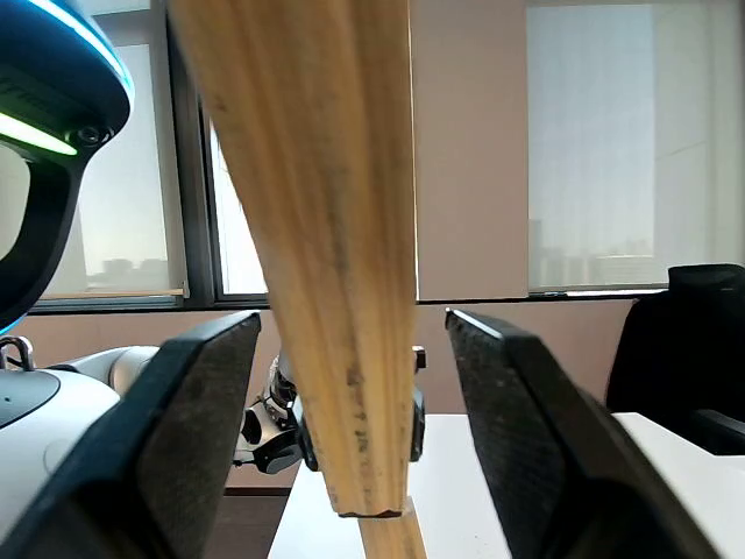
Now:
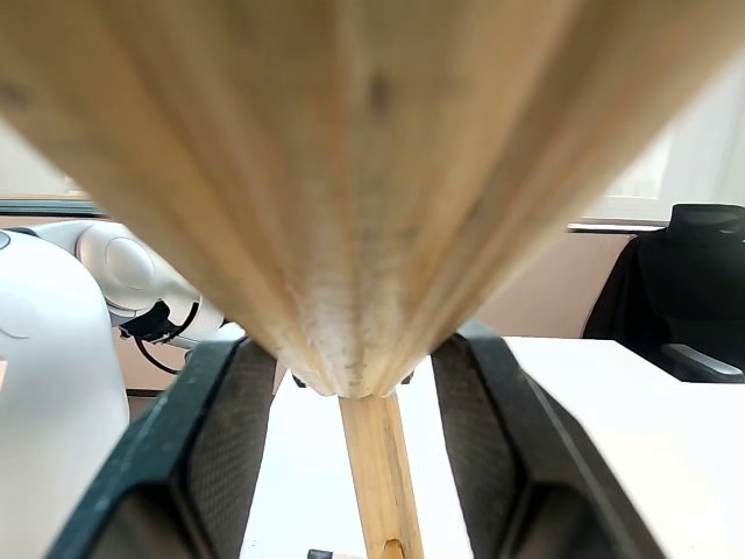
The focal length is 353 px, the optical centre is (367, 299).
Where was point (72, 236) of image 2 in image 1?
[106, 365]
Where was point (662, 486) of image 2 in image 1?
out of view
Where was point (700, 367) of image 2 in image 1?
[733, 434]
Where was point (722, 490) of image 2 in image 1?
out of view
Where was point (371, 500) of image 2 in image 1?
out of view
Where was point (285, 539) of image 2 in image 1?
out of view
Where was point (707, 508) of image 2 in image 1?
out of view
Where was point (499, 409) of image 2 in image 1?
on the gripper
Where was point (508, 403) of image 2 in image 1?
on the gripper
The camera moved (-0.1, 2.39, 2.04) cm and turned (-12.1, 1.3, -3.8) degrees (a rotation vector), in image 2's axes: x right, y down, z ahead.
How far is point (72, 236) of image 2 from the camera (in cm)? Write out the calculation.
In image 1: (106, 365)
Lens distortion: small
Without the rotation = (106, 365) rotated by (12.1, -1.3, 3.8) degrees = (95, 273)
Disparity in y = 273 − 236 = 37 px
Pixels from centre = 273 − 299 = -26 px
Depth = (focal length × move down − pixels from centre × move ahead) / disparity = (353 × 2.39 − (-26) × 2.04) / 37 = (843.67 − (-53.04)) / 37 = 896.71 / 37 = 24.2 cm
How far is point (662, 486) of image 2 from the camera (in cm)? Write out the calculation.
In image 1: out of view, so can't triangulate
Depth ≈ 42.8 cm
